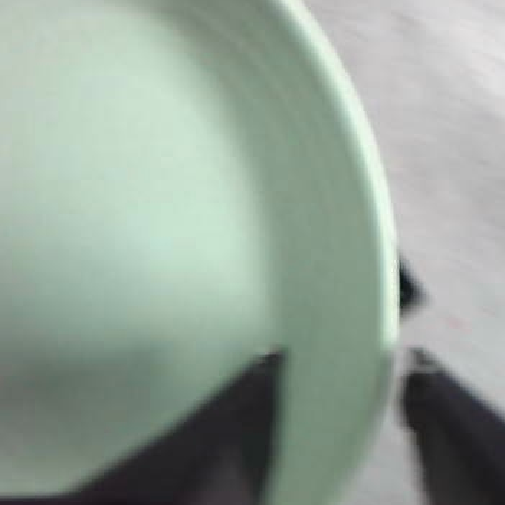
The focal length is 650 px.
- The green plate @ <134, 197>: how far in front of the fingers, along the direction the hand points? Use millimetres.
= 51
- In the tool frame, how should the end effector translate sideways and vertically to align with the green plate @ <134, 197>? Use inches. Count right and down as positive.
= (-2.2, -0.8)
